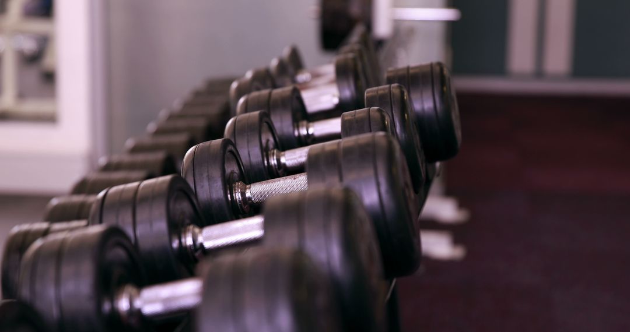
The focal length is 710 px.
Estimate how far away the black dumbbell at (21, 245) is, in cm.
115.0
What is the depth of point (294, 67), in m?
1.999
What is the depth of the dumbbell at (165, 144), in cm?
189.0
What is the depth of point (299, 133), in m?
1.363
